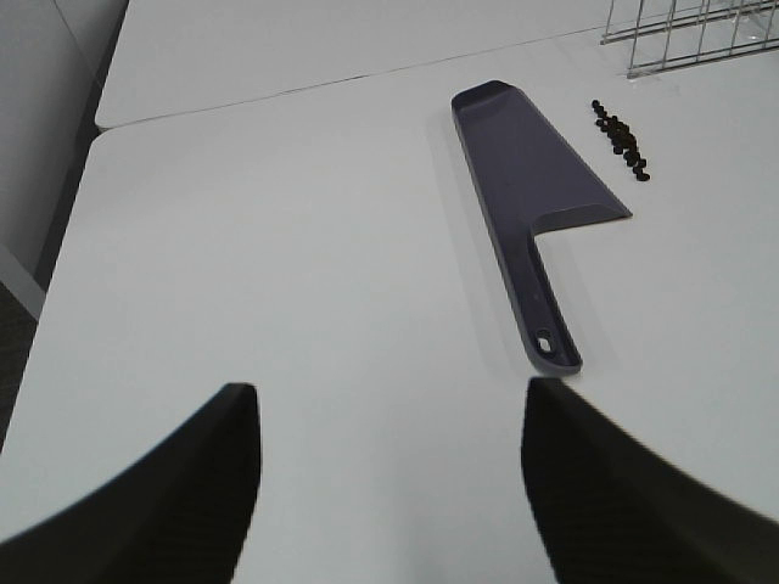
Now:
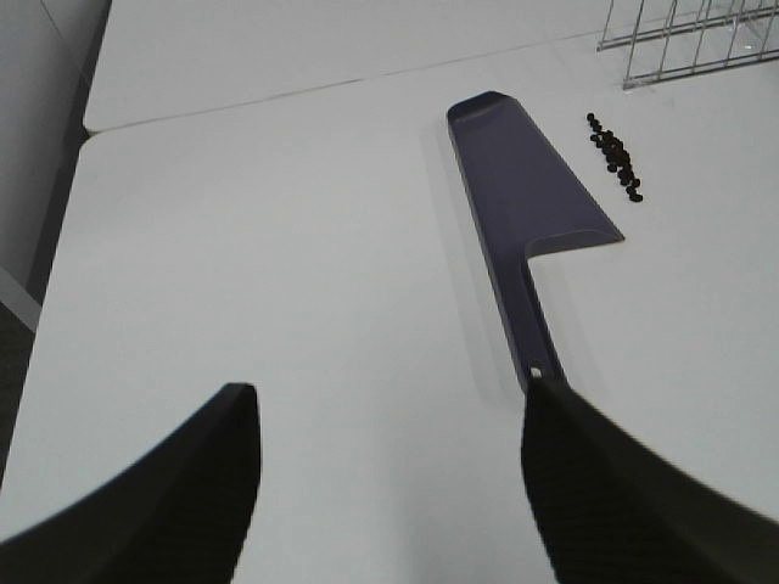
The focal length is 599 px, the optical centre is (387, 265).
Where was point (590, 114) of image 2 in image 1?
[595, 101]
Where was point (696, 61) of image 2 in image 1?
[700, 51]
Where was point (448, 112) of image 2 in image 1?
[453, 101]
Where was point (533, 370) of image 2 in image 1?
[541, 341]
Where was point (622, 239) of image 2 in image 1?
[629, 215]
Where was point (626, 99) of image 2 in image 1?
[631, 87]
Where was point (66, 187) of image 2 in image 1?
[76, 185]
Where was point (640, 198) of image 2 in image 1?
[647, 178]
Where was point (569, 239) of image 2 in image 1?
[575, 216]
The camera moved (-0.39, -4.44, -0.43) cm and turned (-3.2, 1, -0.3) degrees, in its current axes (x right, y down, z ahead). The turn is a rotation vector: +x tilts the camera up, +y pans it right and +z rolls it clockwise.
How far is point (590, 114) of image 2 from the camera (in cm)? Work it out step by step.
Match in image 1: (595, 101)
Lens distortion: small
Corrected for the turn = (595, 101) rotated by (3.2, -1, 0.3) degrees = (588, 67)
Shift in y = 67 - 114 = -47 px
Pixels from centre = 67 - 265 = -198 px
Depth = (focal length · move down - pixels from centre · move ahead) / shift = (599 · (-4.44) - (-198) · (-0.43)) / (-47) = (-2659.56 - 85.14) / (-47) = -2744.7 / (-47) = 58.4 cm
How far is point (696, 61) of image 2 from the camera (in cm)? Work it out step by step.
Match in image 1: (700, 51)
Lens distortion: small
Corrected for the turn = (700, 51) rotated by (3.2, -1, 0.3) degrees = (695, 16)
Shift in y = 16 - 61 = -45 px
Pixels from centre = 16 - 265 = -249 px
Depth = (focal length · move down - pixels from centre · move ahead) / shift = (599 · (-4.44) - (-249) · (-0.43)) / (-45) = (-2659.56 - 107.07) / (-45) = -2766.63 / (-45) = 61.5 cm
